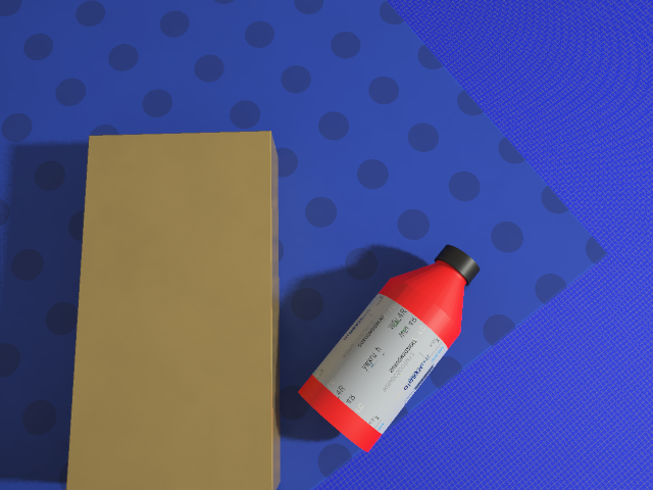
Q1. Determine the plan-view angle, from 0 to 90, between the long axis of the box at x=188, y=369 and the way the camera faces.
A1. 1°

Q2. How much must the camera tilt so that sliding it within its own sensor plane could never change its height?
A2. 12°

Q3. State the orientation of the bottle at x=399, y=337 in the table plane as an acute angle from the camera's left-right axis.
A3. 50°

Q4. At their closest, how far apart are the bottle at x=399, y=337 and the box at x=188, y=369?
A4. 15 millimeters

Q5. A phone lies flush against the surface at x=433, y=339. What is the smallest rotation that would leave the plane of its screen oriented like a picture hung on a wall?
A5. 57°

